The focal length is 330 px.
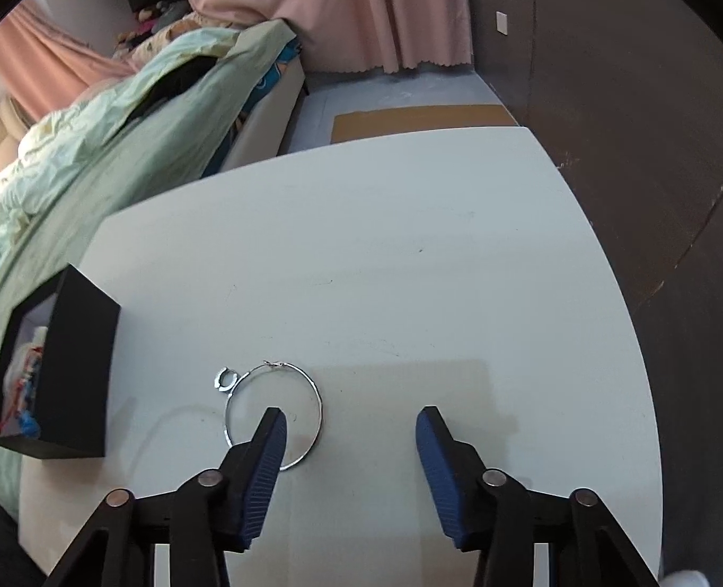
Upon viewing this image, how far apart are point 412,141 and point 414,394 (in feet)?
0.60

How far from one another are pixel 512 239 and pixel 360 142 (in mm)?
142

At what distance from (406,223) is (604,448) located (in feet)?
0.49

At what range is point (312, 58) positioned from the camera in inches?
48.21

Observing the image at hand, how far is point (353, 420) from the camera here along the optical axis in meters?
0.13

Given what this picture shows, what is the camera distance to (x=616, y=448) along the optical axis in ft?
0.30

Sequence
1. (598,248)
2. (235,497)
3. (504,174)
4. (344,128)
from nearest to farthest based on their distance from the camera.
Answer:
1. (235,497)
2. (598,248)
3. (504,174)
4. (344,128)

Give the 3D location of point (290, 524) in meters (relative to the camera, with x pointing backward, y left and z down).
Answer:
(-0.105, 0.028, 0.092)

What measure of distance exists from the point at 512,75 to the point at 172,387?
129.4 cm

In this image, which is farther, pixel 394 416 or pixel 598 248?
pixel 598 248

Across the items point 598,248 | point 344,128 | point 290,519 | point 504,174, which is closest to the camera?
point 290,519

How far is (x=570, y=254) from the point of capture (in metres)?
0.15

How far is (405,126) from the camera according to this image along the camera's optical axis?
1.05m

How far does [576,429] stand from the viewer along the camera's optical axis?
102 mm

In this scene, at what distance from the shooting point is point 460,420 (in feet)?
0.38

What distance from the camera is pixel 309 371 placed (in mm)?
142

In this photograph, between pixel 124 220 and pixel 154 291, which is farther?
pixel 124 220

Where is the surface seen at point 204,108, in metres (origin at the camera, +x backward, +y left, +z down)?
(-0.516, 0.300, -0.377)

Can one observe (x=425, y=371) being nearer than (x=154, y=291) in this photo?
Yes

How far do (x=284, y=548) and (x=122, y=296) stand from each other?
0.21 m

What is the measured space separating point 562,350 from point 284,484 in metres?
0.13

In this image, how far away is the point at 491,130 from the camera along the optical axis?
0.22 m

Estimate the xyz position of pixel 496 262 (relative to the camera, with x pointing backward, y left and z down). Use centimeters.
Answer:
(-15.3, -6.7, -1.7)
